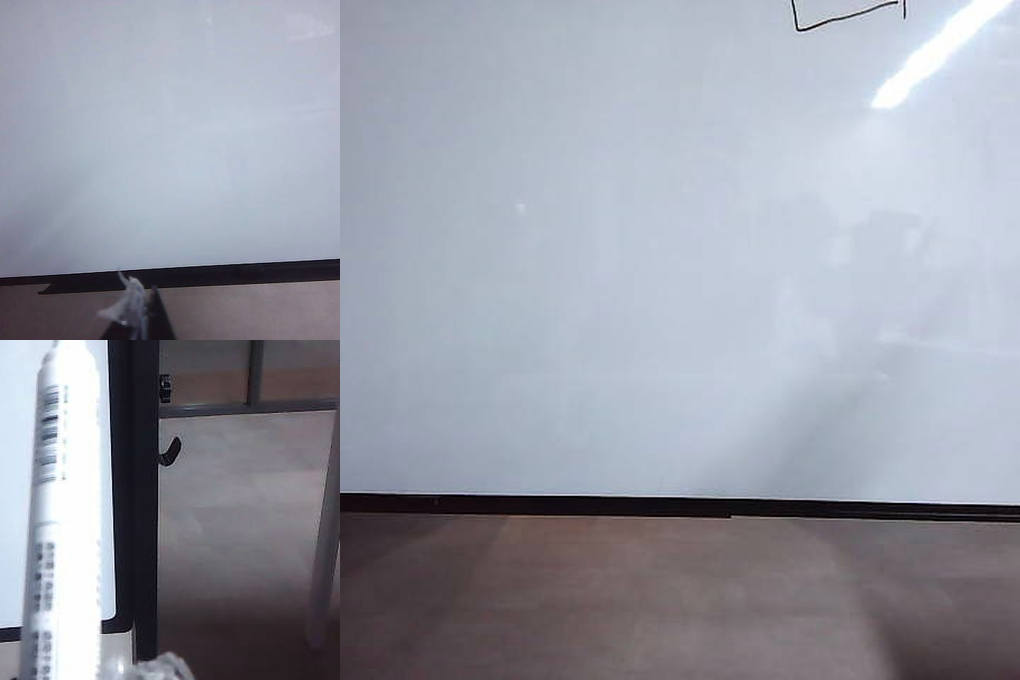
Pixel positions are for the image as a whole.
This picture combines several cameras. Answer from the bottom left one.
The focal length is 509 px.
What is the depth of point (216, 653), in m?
1.407
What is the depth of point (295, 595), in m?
1.601
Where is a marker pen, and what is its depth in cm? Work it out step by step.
Pixel: (55, 549)
Opposite edges: (29, 525), (99, 529)
Apparent span = sqrt((99 - 29)^2 + (529 - 525)^2) = 70 px
True span ≈ 1.4 cm
Distance from the camera = focal length * true span / apparent span = 509 * 1.4 / 70 = 10.2 cm
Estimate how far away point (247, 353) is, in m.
3.048
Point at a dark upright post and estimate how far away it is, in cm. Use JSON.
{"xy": [133, 435], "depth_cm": 39.8}
